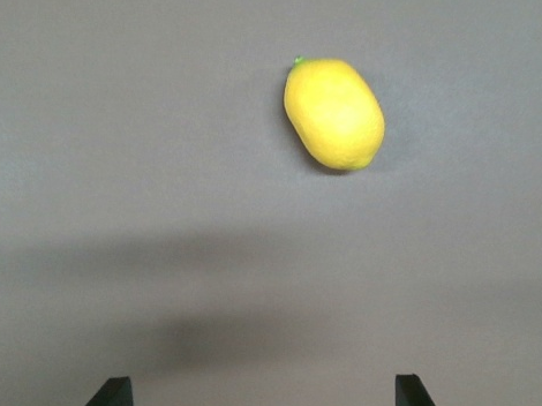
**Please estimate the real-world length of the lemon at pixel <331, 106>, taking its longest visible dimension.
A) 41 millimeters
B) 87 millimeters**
B) 87 millimeters

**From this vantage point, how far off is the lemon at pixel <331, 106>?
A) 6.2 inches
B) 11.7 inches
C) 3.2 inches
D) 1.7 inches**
B) 11.7 inches

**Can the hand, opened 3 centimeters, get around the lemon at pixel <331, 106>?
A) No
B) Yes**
A) No

